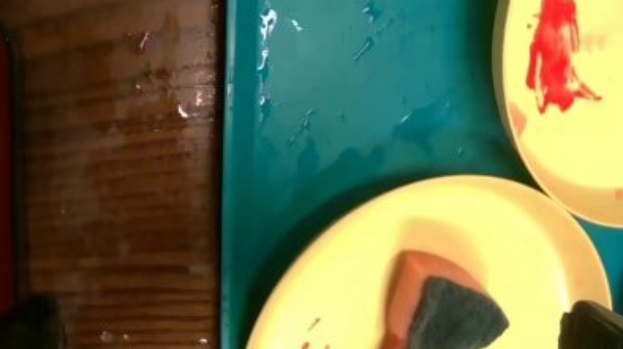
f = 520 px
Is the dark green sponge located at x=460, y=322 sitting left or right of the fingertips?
Right.

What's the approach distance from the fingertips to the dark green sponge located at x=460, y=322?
Around 9.0 cm.

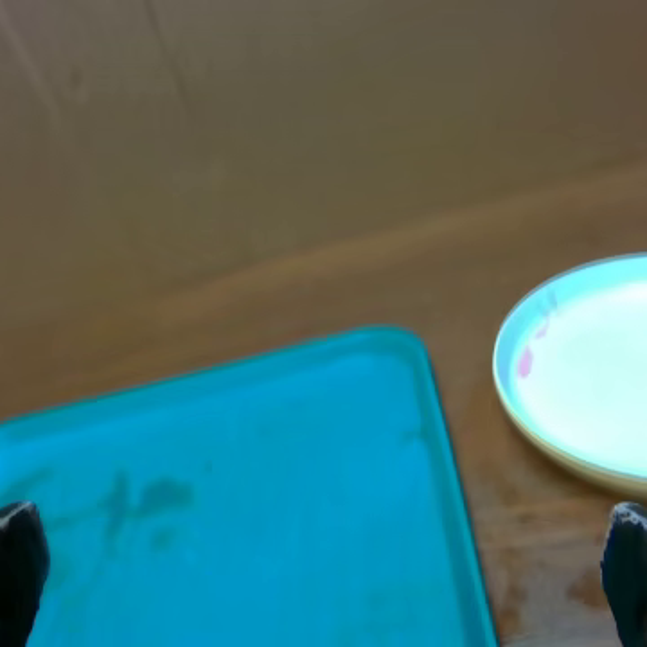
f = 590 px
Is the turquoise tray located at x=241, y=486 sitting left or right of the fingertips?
Left.

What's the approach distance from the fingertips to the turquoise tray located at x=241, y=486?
Around 23.6 cm.

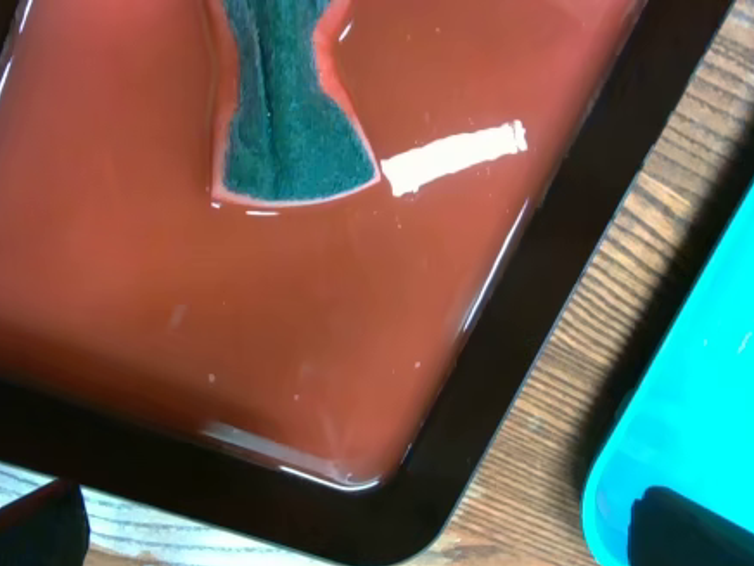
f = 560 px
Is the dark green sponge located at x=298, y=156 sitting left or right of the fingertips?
Left.

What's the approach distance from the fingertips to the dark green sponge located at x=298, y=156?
Around 9.1 cm.

